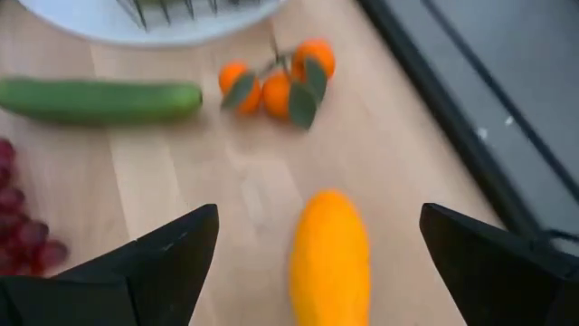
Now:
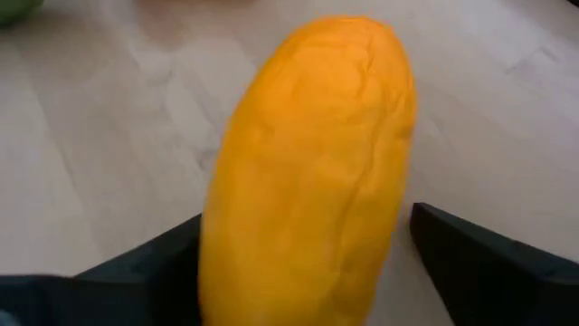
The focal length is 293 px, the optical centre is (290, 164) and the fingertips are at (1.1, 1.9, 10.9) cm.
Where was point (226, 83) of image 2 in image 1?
[276, 187]
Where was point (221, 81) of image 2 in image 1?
[273, 185]
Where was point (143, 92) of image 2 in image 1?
[231, 182]
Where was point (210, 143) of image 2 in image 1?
[263, 222]
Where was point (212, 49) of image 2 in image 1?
[271, 161]
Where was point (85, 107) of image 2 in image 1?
[199, 184]
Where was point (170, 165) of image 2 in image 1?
[241, 232]
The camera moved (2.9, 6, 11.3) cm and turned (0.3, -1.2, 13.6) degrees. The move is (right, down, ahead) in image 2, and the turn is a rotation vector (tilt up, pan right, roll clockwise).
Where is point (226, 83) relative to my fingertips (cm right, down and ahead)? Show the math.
In image 1: (276, 187)
Lens distortion: small
With the camera's turn undone = (276, 187) rotated by (-0.3, 1.2, -13.6) degrees = (288, 190)
Shift in y = 190 - 83 = 107 px
Pixels from centre = 190 - 164 = 26 px
Depth = (focal length · move down - pixels from centre · move ahead) / shift = (293 · 6 - 26 · 11.3) / 107 = (1758 - 293.8) / 107 = 1464.2 / 107 = 13.7 cm
Right of the camera = (x - centre x) · depth / focal length = (226 - 290) · 13.7 / 293 = -3.0 cm
Down from the camera = (y - centre y) · depth / focal length = (83 - 164) · 13.7 / 293 = -3.8 cm
Offset = (right, down, depth) - fingertips = (-3.0, -3.8, 13.7) - (1.1, 1.9, 10.9) = (-4.1, -5.7, 2.8) cm
Would closing now pinch that exact spot? no
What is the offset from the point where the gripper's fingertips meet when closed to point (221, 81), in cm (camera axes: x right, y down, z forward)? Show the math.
In image 1: (273, 185)
Lens distortion: small
With the camera's turn undone = (273, 185) rotated by (-0.3, 1.2, -13.6) degrees = (285, 189)
Shift in y = 189 - 81 = 108 px
Pixels from centre = 189 - 164 = 25 px
Depth = (focal length · move down - pixels from centre · move ahead) / shift = (293 · 6 - 25 · 11.3) / 108 = (1758 - 282.5) / 108 = 1475.5 / 108 = 13.7 cm
Right of the camera = (x - centre x) · depth / focal length = (221 - 290) · 13.7 / 293 = -3.2 cm
Down from the camera = (y - centre y) · depth / focal length = (81 - 164) · 13.7 / 293 = -3.9 cm
Offset = (right, down, depth) - fingertips = (-3.2, -3.9, 13.7) - (1.1, 1.9, 10.9) = (-4.3, -5.8, 2.8) cm
Would closing now pinch that exact spot? no
